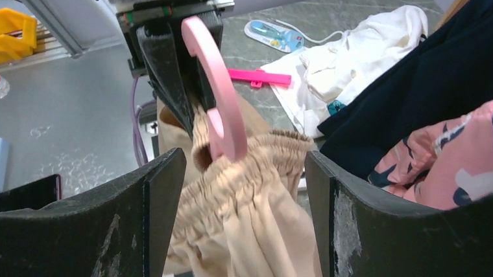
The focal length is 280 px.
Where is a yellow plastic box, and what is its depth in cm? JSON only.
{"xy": [5, 45], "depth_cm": 69.4}
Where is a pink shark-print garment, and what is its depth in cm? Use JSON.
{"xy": [458, 162], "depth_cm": 24.8}
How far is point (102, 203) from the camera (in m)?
0.074
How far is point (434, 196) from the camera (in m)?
0.304
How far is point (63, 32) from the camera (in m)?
0.685
